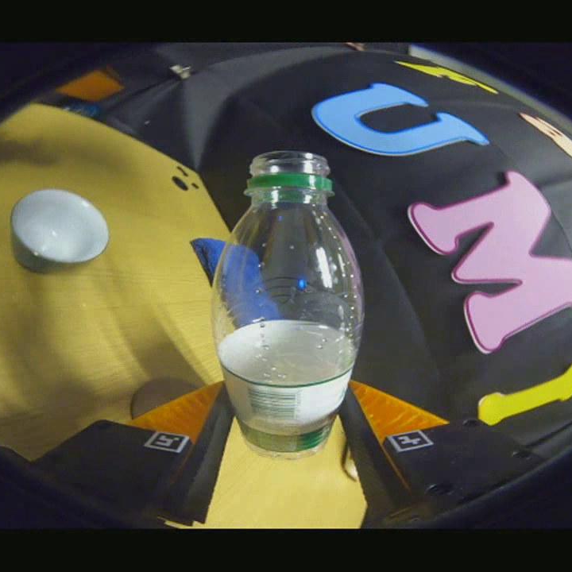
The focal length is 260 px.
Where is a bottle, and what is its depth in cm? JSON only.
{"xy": [286, 275], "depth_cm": 8.8}
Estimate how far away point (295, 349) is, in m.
0.094
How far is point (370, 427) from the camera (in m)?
0.093
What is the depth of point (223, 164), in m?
0.567
